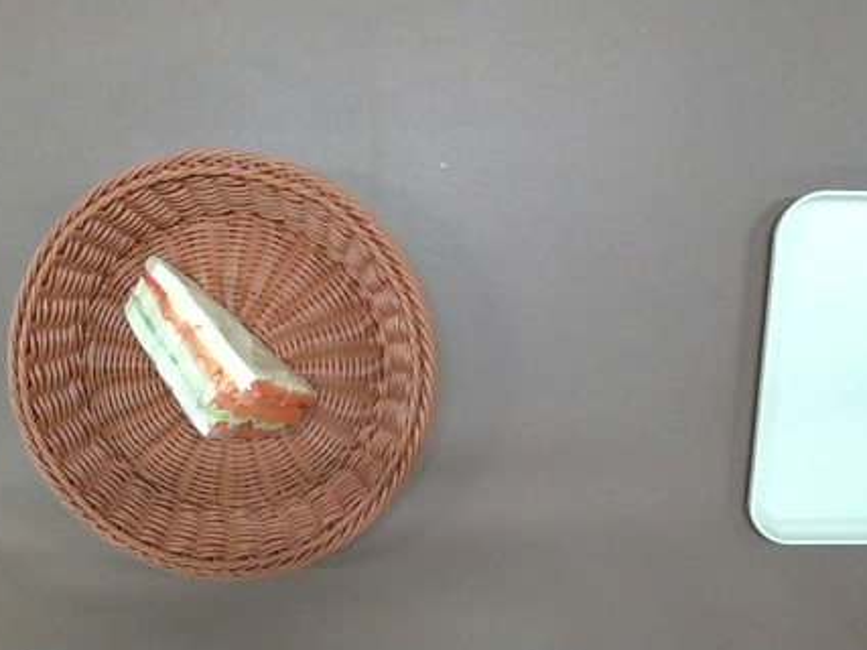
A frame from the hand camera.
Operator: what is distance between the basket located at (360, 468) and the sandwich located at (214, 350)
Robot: 15.1 centimeters
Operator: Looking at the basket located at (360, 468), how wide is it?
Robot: 29.2 centimeters
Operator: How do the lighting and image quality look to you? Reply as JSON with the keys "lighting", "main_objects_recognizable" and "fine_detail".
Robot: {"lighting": "fairly even, with soft shadows", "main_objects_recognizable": true, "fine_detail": "slightly soft"}
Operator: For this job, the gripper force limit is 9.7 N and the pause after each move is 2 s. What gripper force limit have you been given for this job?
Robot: 9.7 N
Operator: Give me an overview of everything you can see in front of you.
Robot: A round, reddish-brown woven basket sits on a plain grey-brown surface, with a wedge-shaped sandwich lying inside it. On the right, a pale tray with rounded corners is partly cut off by the edge of the view. The area between them is mostly clear.
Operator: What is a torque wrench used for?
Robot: It is used to tighten a bolt or nut to a specific torque.
